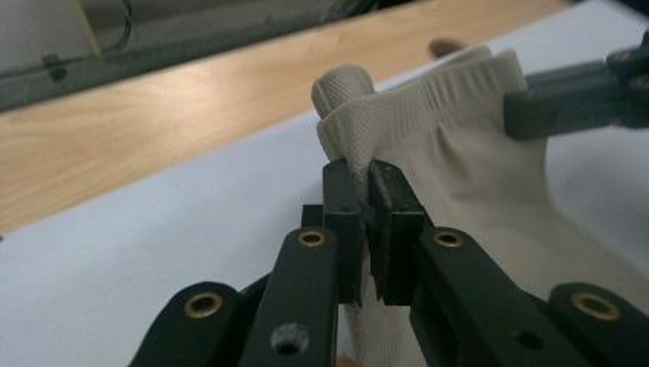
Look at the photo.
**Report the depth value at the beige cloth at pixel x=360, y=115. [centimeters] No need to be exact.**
Close to 11 centimeters.

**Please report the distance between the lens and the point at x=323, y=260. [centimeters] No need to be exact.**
I'd estimate 7 centimeters.

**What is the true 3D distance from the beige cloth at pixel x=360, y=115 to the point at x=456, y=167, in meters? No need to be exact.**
Around 0.08 meters.

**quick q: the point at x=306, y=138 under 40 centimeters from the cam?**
yes

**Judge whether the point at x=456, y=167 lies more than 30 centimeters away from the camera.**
no

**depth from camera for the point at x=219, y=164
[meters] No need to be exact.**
Depth: 0.18 meters.

